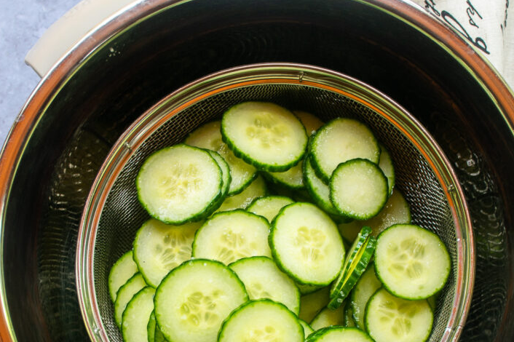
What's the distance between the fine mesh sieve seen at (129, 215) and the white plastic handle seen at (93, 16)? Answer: The distance from the fine mesh sieve seen at (129, 215) to the white plastic handle seen at (93, 16) is 10.1 cm.
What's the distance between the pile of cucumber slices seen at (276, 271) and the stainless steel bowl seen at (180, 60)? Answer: The distance from the pile of cucumber slices seen at (276, 271) to the stainless steel bowl seen at (180, 60) is 11.4 cm.
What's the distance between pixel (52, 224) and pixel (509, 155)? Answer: The distance from pixel (52, 224) to pixel (509, 155) is 22.1 cm.
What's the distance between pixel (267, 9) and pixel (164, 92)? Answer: The distance from pixel (267, 9) to pixel (164, 92) is 6.9 cm.
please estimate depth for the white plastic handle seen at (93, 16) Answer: From where the picture was taken, the white plastic handle seen at (93, 16) is about 41.2 cm away.
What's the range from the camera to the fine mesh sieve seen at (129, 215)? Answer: Relative to the camera, the fine mesh sieve seen at (129, 215) sits at a depth of 44.3 cm.
